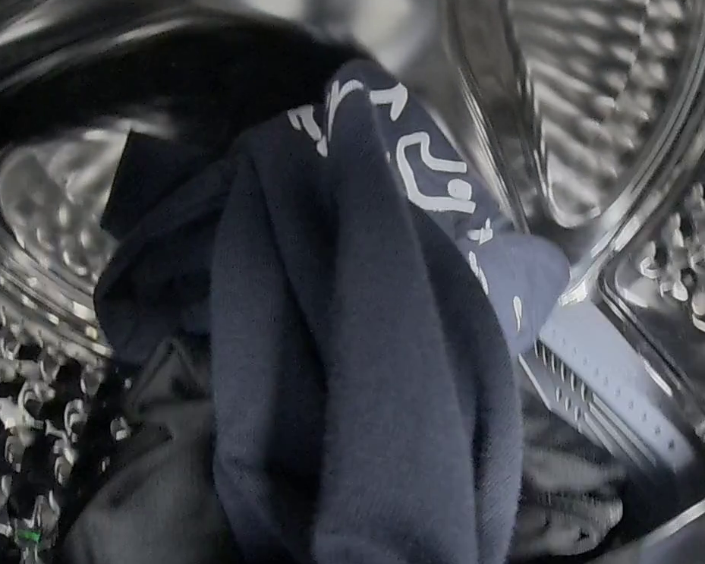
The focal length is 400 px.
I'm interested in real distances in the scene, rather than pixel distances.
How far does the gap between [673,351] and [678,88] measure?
183 millimetres

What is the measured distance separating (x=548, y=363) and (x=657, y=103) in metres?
0.198

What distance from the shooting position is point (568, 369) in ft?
0.707

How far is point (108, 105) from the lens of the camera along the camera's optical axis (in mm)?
174

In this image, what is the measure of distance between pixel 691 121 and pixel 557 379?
206mm

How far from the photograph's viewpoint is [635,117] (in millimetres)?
221

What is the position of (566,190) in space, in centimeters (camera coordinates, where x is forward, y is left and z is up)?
(24.8, -14.5, 6.9)

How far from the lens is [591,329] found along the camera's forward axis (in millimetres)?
238

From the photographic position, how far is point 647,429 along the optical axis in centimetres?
16.0

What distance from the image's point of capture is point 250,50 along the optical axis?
0.544 ft

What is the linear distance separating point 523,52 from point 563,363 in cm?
18.2

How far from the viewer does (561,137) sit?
226mm

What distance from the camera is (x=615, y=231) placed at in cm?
25.6

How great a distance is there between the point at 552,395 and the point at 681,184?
17.7 centimetres

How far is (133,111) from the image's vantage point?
0.180 m

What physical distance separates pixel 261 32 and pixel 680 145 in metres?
0.266

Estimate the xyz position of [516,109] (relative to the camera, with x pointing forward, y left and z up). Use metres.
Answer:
(0.199, -0.085, 0.098)

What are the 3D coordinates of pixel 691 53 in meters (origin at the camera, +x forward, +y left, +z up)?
(0.191, -0.215, 0.169)
